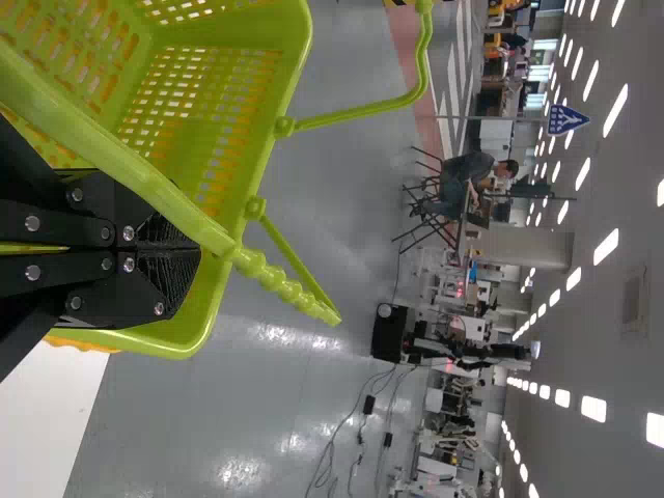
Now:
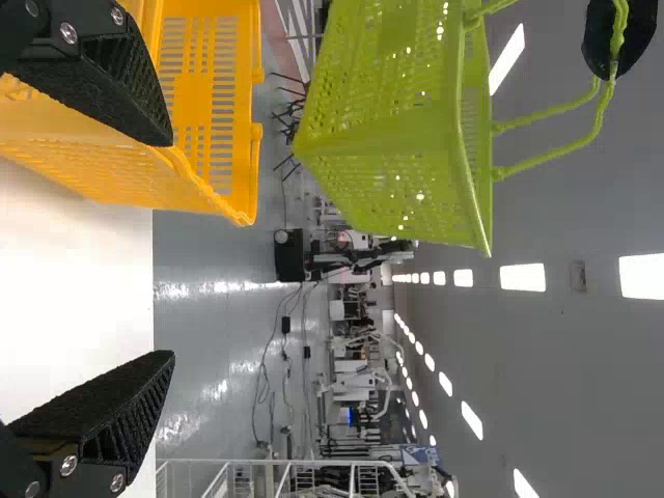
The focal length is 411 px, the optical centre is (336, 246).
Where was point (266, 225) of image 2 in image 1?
[370, 294]
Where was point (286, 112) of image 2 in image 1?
[419, 186]
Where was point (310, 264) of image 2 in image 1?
[409, 346]
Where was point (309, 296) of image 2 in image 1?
[404, 379]
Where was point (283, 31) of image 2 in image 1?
[433, 110]
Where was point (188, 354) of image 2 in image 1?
[247, 415]
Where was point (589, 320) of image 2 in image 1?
out of view
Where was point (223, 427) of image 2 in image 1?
out of view
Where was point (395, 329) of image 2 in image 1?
[499, 439]
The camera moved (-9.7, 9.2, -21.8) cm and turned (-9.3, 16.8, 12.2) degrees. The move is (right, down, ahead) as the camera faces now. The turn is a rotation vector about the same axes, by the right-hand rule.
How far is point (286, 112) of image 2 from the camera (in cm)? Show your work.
In image 1: (419, 186)
Lens distortion: small
With the camera's turn undone = (419, 186) rotated by (9.3, -16.8, -12.2) degrees = (276, 113)
Parallax in x = 276 - 286 = -10 px
Pixels from centre = 276 - 336 = -60 px
Depth = (focal length * move right - pixels from centre * move ahead) / parallax = (411 * (-9.7) - (-60) * (-21.8)) / (-10) = (-3986.7 - 1308) / (-10) = -5294.7 / (-10) = 529.5 cm
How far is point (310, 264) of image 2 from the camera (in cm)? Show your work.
In image 1: (409, 346)
Lens distortion: small
With the camera's turn undone = (409, 346) rotated by (9.3, -16.8, -12.2) degrees = (300, 272)
Parallax in x = 300 - 310 = -10 px
Pixels from centre = 300 - 336 = -36 px
Depth = (focal length * move right - pixels from centre * move ahead) / parallax = (411 * (-9.7) - (-36) * (-21.8)) / (-10) = (-3986.7 - 784.8) / (-10) = -4771.5 / (-10) = 477.1 cm
